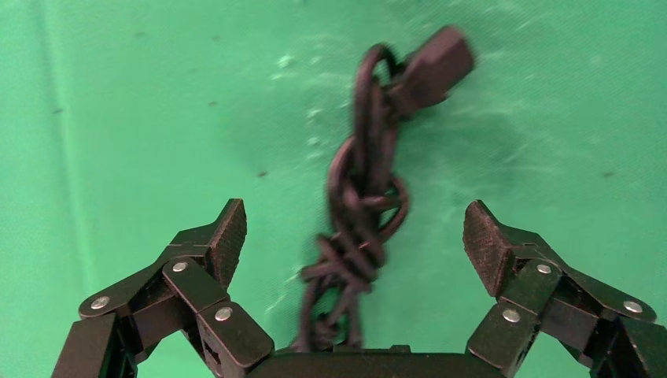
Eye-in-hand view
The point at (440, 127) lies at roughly 17.8 cm from the camera.
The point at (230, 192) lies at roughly 21.3 cm from the camera.
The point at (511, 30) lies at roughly 15.9 cm from the camera.
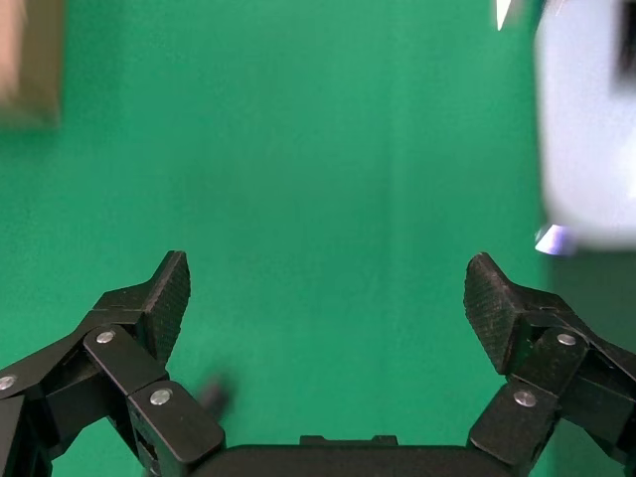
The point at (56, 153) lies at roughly 28.6 cm from the camera.
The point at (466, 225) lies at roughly 29.0 cm from the camera.
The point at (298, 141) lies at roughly 28.7 cm from the camera.
